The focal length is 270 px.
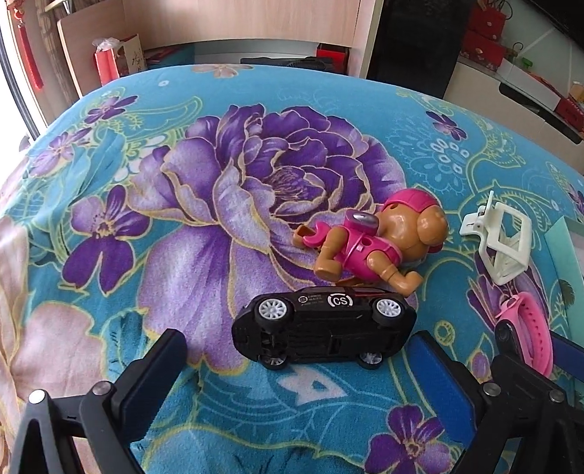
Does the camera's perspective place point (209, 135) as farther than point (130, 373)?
Yes

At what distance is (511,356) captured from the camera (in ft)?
0.32

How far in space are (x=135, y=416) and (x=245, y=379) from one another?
5.3 centimetres

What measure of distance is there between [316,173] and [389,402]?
143 mm

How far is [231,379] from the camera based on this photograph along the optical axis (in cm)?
10.3

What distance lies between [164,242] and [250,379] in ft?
0.28

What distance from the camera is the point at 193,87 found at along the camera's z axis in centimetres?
24.6

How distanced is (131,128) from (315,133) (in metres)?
0.17

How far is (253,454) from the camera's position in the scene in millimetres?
84

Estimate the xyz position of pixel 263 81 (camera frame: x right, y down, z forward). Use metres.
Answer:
(-0.032, -0.170, 0.256)

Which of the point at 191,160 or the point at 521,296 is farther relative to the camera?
the point at 191,160

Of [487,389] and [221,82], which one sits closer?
[487,389]

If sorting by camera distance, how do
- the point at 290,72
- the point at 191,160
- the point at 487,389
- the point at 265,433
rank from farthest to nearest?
1. the point at 290,72
2. the point at 191,160
3. the point at 265,433
4. the point at 487,389

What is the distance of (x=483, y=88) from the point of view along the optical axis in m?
0.88

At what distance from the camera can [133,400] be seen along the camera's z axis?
6.1cm

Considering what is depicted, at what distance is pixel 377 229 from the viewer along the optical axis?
124 millimetres

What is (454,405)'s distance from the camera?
63 millimetres

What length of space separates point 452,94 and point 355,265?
130.1cm

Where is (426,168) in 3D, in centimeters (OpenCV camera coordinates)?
(10.5, -5.6, 18.9)

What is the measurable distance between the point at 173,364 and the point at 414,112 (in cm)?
28.7

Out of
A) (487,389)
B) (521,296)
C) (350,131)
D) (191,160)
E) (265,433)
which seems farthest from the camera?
(350,131)

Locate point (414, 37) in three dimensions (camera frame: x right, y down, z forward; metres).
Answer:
(0.487, -0.817, 0.783)

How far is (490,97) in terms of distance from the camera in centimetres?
89.4
